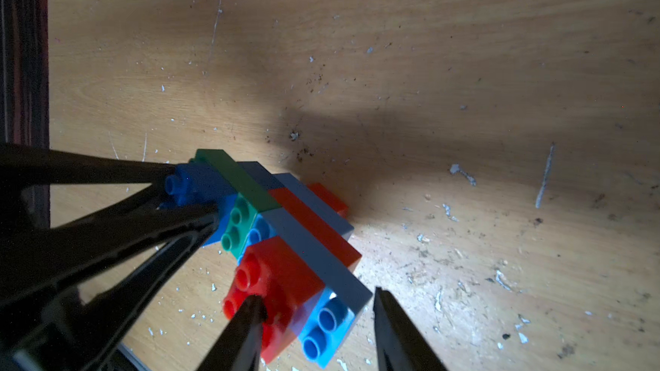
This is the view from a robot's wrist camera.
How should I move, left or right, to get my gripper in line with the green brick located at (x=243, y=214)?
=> left
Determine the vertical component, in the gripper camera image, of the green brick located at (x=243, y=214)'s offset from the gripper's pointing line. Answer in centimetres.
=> 1.0 up
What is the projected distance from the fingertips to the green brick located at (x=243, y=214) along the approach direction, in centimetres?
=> 3.9
